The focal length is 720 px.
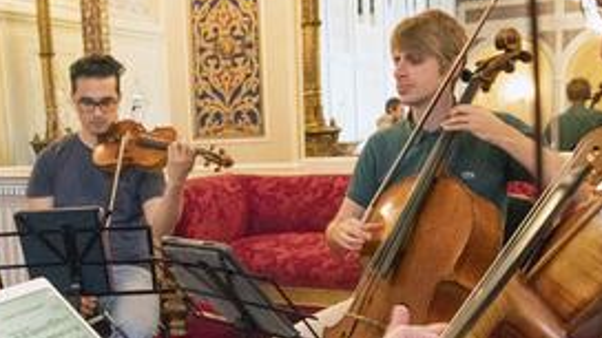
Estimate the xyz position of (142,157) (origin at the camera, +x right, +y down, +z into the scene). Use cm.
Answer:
(-76, -5, 343)

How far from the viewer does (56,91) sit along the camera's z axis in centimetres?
704

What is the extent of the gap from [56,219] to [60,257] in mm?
143

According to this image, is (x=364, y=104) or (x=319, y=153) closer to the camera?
(x=319, y=153)

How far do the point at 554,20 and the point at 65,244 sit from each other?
922 cm

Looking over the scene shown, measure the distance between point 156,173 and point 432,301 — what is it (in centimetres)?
182

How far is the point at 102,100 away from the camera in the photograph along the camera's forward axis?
3453 mm

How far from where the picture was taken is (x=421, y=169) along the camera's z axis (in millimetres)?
2507

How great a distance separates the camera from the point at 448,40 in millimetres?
2644

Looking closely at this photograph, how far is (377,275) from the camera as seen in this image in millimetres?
2155

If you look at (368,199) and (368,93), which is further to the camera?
(368,93)

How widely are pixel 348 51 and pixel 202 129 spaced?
10.1 ft

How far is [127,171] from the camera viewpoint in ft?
11.4

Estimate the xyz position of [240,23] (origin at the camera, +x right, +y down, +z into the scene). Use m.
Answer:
(-0.42, -0.98, 4.95)

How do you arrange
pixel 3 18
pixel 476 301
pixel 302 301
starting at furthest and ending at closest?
pixel 3 18 → pixel 302 301 → pixel 476 301

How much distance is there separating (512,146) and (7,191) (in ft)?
10.9

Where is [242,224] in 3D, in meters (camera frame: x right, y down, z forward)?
(-0.37, 0.35, 4.49)

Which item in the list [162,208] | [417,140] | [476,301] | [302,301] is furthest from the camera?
[302,301]

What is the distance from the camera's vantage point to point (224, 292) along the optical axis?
75.3 inches

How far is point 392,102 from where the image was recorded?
687cm

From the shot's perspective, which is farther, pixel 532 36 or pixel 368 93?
pixel 368 93

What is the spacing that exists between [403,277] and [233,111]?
3033 mm

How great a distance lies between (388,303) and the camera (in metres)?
2.17
